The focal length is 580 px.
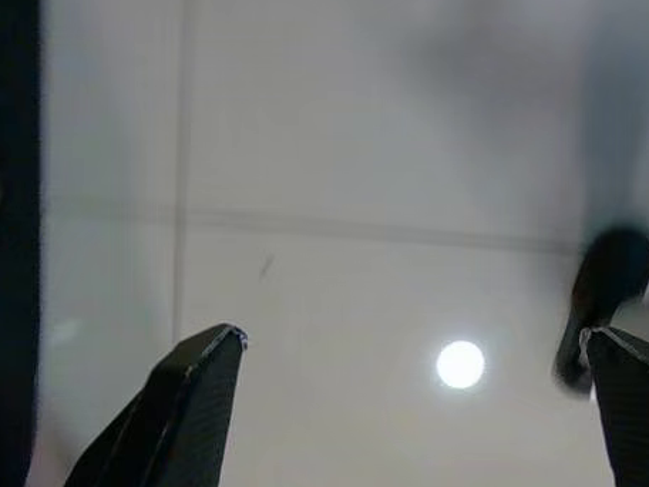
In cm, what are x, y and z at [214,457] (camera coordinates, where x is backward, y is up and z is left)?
(-9.4, -3.5, 1.8)

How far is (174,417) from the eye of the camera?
80 mm

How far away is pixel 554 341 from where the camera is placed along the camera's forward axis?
592 mm

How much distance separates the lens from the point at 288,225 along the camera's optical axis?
662 millimetres

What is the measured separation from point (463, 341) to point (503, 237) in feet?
0.396

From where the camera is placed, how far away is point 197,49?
695mm

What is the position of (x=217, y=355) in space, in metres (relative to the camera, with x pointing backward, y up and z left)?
(-0.098, -0.019, 0.018)

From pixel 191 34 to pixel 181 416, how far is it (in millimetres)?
683

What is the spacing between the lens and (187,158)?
691 mm

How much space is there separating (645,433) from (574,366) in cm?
55.3

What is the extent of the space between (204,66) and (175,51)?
0.126ft

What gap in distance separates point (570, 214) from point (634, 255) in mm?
78

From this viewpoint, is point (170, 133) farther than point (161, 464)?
Yes

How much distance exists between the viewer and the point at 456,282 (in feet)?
2.010

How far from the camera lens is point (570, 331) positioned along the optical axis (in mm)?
582

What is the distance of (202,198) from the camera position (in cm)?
68.6

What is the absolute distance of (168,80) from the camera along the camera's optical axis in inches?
27.54

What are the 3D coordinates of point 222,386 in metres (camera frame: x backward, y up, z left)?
(-0.100, -0.025, 0.017)

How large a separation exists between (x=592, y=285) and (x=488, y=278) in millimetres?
107
